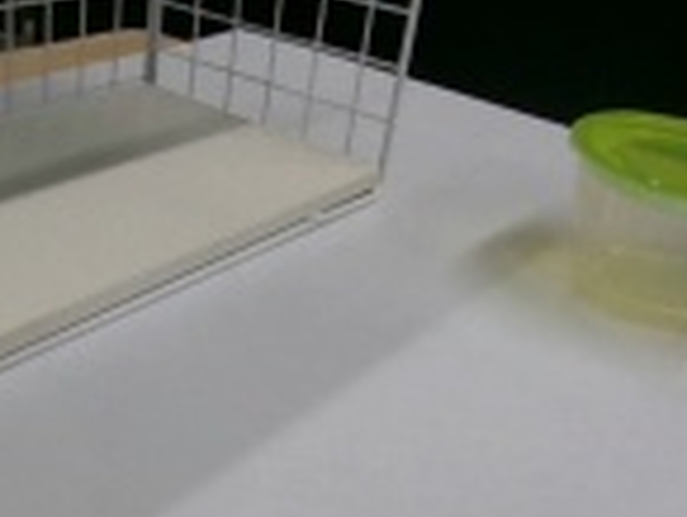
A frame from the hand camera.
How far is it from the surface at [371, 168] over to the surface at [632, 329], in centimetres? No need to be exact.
About 15 centimetres apart.
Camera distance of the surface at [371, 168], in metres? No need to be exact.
Close to 0.52 metres.
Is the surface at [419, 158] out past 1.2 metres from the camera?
no
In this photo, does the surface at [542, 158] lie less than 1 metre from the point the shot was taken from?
yes
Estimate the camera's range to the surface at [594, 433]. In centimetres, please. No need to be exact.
36 centimetres or so.
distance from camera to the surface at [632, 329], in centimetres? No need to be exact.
The surface at [632, 329] sits about 44 centimetres away.
